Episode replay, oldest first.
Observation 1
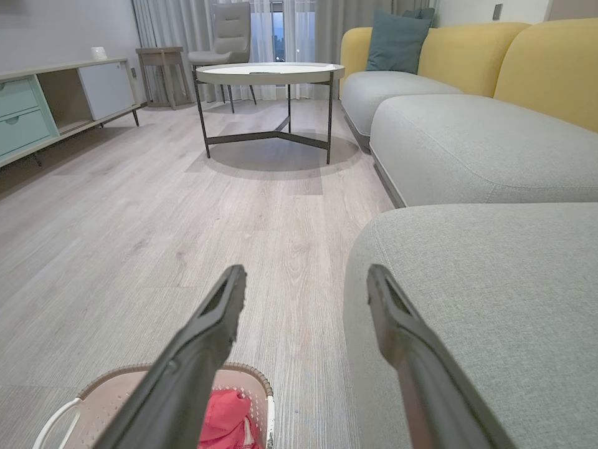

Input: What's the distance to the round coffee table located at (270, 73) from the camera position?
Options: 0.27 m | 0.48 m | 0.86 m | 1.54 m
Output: 1.54 m
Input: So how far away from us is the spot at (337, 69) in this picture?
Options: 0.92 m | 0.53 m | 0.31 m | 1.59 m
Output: 1.59 m
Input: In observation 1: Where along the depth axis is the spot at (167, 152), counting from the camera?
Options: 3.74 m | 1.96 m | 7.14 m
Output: 1.96 m
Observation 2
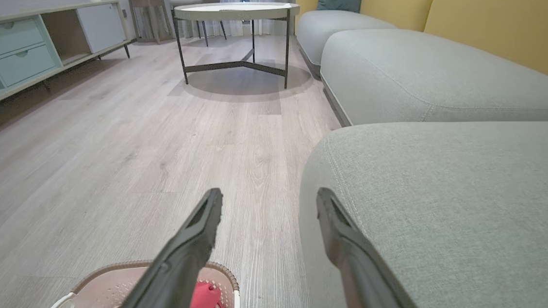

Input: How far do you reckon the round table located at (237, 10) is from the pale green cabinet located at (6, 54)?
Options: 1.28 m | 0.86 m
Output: 1.28 m
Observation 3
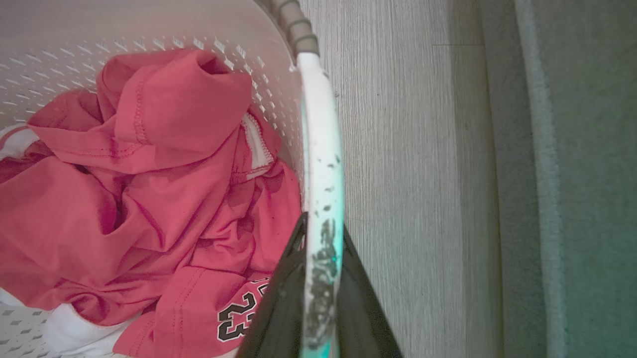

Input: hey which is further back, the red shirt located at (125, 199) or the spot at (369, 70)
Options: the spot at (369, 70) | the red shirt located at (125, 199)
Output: the spot at (369, 70)
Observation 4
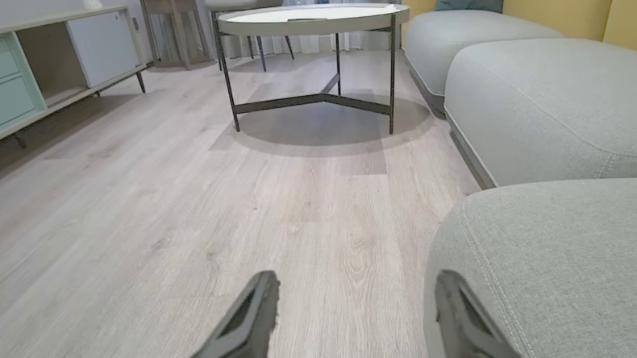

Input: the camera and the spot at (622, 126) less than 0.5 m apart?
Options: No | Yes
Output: No
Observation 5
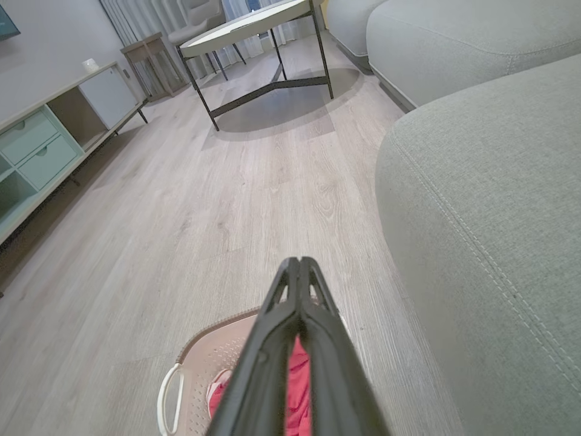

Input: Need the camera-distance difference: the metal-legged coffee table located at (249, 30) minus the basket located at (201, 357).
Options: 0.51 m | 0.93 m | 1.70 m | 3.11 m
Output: 0.93 m
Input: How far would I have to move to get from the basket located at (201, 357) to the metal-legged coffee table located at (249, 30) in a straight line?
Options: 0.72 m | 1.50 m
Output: 1.50 m
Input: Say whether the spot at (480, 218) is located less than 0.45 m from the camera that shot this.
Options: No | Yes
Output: Yes
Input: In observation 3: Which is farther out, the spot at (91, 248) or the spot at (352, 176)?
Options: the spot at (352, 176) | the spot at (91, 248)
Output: the spot at (352, 176)
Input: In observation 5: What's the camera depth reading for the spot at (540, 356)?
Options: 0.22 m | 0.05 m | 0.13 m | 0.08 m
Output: 0.22 m
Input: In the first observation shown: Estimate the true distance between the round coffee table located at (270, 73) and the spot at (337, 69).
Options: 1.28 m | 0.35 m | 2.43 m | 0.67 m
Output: 0.35 m
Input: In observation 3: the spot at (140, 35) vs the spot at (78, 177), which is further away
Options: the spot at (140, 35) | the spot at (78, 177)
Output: the spot at (78, 177)
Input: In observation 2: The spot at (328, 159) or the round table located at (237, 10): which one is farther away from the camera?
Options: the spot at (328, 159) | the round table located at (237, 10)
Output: the round table located at (237, 10)
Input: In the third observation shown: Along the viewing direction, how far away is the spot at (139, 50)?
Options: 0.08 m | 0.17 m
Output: 0.17 m
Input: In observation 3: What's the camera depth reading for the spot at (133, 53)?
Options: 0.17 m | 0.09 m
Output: 0.17 m
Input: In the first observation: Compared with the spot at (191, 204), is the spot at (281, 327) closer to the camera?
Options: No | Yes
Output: Yes
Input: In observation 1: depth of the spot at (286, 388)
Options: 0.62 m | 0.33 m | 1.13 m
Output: 0.62 m
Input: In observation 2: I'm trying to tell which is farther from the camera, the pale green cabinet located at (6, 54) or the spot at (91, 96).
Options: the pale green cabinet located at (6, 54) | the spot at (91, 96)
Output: the spot at (91, 96)
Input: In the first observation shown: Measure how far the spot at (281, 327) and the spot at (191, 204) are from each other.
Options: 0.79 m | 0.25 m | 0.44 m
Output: 0.79 m
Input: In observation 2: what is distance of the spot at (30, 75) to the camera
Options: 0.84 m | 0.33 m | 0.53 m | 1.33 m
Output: 1.33 m
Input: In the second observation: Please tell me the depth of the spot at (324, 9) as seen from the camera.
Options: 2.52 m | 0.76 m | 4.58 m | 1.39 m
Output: 2.52 m
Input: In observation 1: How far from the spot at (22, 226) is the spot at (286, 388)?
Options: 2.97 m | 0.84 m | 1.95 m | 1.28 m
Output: 1.28 m
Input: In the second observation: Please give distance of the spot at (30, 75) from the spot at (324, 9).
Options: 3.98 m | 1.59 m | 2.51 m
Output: 2.51 m
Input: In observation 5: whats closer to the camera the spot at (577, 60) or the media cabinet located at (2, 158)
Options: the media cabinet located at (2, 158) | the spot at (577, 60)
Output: the spot at (577, 60)
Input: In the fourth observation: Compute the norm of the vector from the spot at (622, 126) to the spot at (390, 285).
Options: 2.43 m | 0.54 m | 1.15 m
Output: 0.54 m
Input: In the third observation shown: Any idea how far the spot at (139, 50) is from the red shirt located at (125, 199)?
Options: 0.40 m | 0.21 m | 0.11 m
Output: 0.11 m
